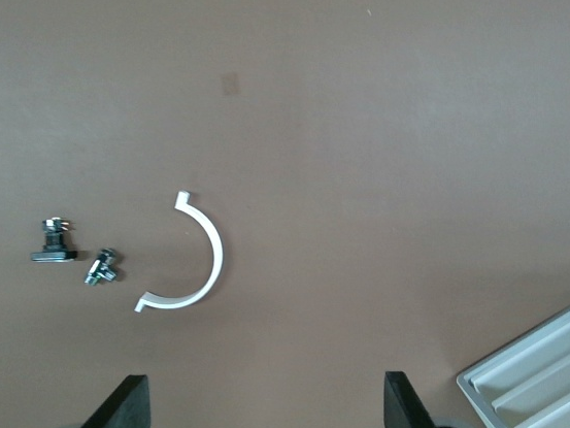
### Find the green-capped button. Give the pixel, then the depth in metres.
not in this picture

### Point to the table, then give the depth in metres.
column 265, row 418, 0.63 m

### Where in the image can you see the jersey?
no jersey visible

